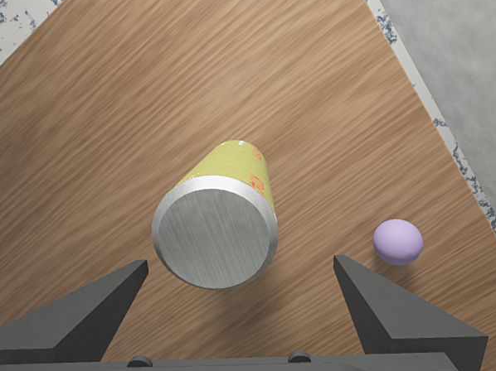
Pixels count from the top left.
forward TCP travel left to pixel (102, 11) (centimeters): 13.0
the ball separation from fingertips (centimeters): 16.1
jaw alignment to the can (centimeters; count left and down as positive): [0.8, -2.0]
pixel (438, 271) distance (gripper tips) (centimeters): 24.8
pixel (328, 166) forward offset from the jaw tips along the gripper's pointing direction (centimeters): 13.4
